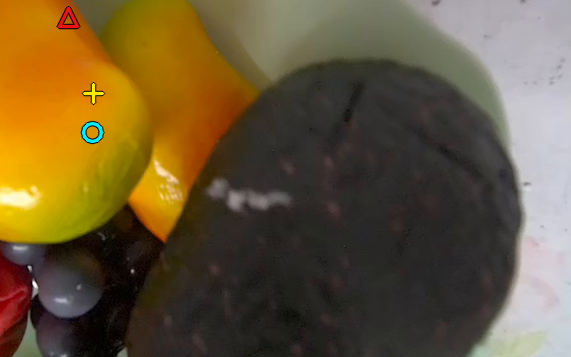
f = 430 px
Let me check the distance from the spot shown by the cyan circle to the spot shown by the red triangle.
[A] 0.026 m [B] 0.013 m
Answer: [A] 0.026 m
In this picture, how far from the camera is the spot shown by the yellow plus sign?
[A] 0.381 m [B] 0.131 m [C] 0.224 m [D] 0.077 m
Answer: [D] 0.077 m
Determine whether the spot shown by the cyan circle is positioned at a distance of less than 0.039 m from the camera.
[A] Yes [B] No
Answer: [B] No
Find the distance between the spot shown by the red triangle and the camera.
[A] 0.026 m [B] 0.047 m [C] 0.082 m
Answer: [C] 0.082 m
